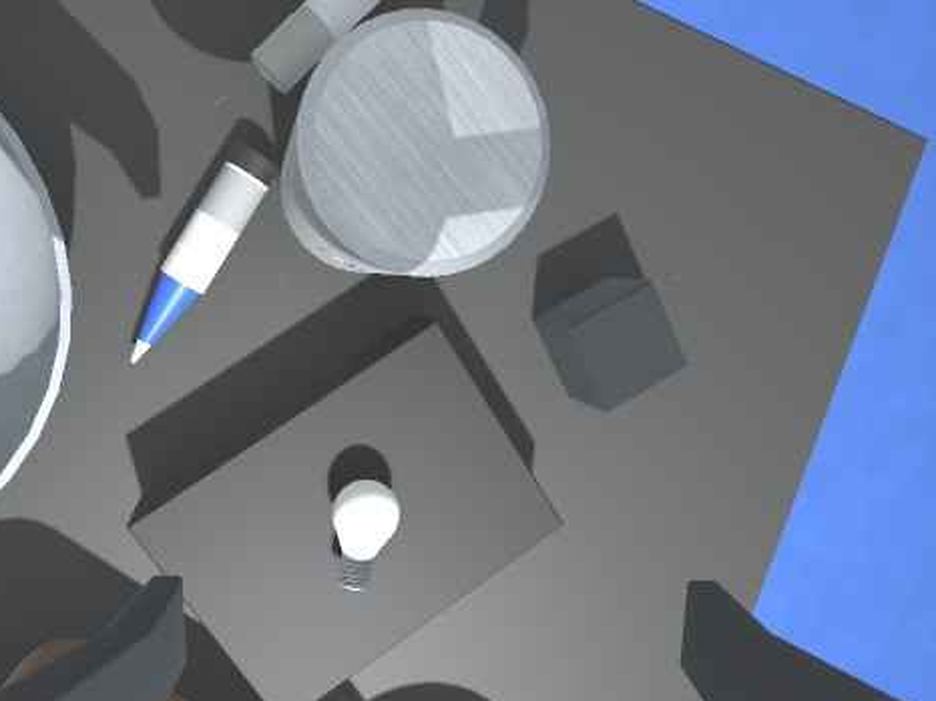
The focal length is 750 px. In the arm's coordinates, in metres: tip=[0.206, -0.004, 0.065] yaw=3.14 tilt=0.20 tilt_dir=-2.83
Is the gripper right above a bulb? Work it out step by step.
Bulb: pixel (362, 529)
Spot straight below the gripper: (358, 471)
Error right in the image ≈ -0.002 m
Error up in the image ≈ -0.013 m
Image right, in the arm's axes = (cos(yaw), sin(yaw)) = (cos(3.14), sin(3.14)) = (-1.000, 0.002)
Image up, in the arm's axes = (-sin(yaw), cos(yaw)) = (-0.002, -1.000)
Move = error right · image right + error up · image up = -0.002 · (-1.000, 0.002) + (-0.013) · (-0.002, -1.000) = (0.002, 0.013) m
Target = tip + move = (0.206, -0.004) + (0.002, 0.013) = (0.208, 0.009) m
Length of the move = √(0.002² + 0.013²) = 0.013 m
Lined up (within 0.02 m)? 0.013 < 0.02, so yes
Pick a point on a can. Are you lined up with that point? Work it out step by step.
Can: pixel (414, 147)
Spot straight below the gripper: (358, 471)
Error right in the image ≈ 0.002 m
Error up in the image ≈ 0.106 m
Image right, in the arm's axes = (cos(yaw), sin(yaw)) = (cos(3.14), sin(3.14)) = (-1.000, 0.002)
Image up, in the arm's axes = (-sin(yaw), cos(yaw)) = (-0.002, -1.000)
Move = error right · image right + error up · image up = 0.002 · (-1.000, 0.002) + 0.106 · (-0.002, -1.000) = (-0.002, -0.106) m
Target = tip + move = (0.206, -0.004) + (-0.002, -0.106) = (0.204, -0.110) m
Length of the move = √((-0.002)² + (-0.106)²) = 0.106 m
Lined up (within 0.02 m)? 0.106 ≥ 0.02, so no
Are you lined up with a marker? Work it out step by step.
Marker: pixel (207, 240)
Spot straight below the gripper: (358, 471)
Error right in the image ≈ -0.054 m
Error up in the image ≈ 0.085 m
Image right, in the arm's axes = (cos(yaw), sin(yaw)) = (cos(3.14), sin(3.14)) = (-1.000, 0.002)
Image up, in the arm's axes = (-sin(yaw), cos(yaw)) = (-0.002, -1.000)
Move = error right · image right + error up · image up = -0.054 · (-1.000, 0.002) + 0.085 · (-0.002, -1.000) = (0.054, -0.085) m
Target = tip + move = (0.206, -0.004) + (0.054, -0.085) = (0.260, -0.089) m
Length of the move = √(0.054² + (-0.085)²) = 0.101 m
Lined up (within 0.02 m)? 0.101 ≥ 0.02, so no
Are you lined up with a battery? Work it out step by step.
Battery: pixel (306, 39)
Spot straight below the gripper: (358, 471)
Error right in the image ≈ -0.017 m
Error up in the image ≈ 0.159 m
Image right, in the arm's axes = (cos(yaw), sin(yaw)) = (cos(3.14), sin(3.14)) = (-1.000, 0.002)
Image up, in the arm's axes = (-sin(yaw), cos(yaw)) = (-0.002, -1.000)
Move = error right · image right + error up · image up = -0.017 · (-1.000, 0.002) + 0.159 · (-0.002, -1.000) = (0.017, -0.159) m
Target = tip + move = (0.206, -0.004) + (0.017, -0.159) = (0.223, -0.163) m
Length of the move = √(0.017² + (-0.159)²) = 0.160 m
Lined up (within 0.02 m)? 0.160 ≥ 0.02, so no
